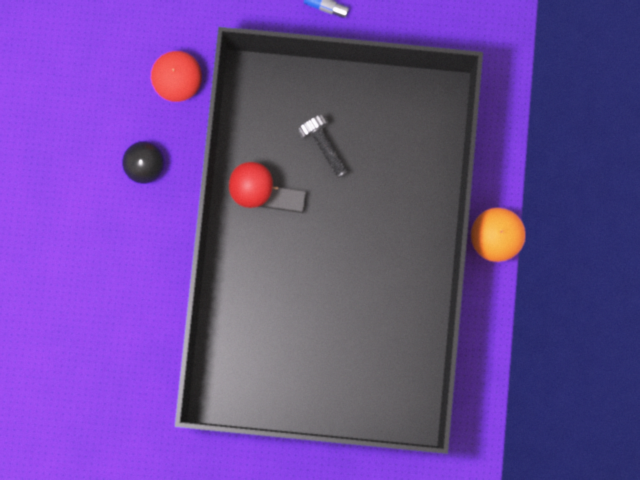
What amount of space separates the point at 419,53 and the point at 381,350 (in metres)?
0.46

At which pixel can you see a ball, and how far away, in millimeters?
(143, 162), 2184 millimeters

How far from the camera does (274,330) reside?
222.0 cm

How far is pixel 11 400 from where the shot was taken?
7.255ft

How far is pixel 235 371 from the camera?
2213 mm

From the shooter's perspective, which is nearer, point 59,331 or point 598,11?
point 59,331

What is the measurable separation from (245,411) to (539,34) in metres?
1.34

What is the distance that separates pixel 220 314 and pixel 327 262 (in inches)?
7.28

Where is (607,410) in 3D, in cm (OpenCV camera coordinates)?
(61.9, 36.7, 307.9)

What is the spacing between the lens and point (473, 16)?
2276 mm

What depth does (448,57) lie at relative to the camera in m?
2.18

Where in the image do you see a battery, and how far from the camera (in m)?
(329, 7), 2.257 m

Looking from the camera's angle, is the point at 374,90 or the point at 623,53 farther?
the point at 623,53

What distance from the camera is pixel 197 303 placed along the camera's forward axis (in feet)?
7.18

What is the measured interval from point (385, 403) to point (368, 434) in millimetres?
54

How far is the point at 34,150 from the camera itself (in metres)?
2.25

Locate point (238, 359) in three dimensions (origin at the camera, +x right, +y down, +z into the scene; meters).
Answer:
(-0.126, 0.185, 2.215)

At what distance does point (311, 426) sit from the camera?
220.4cm
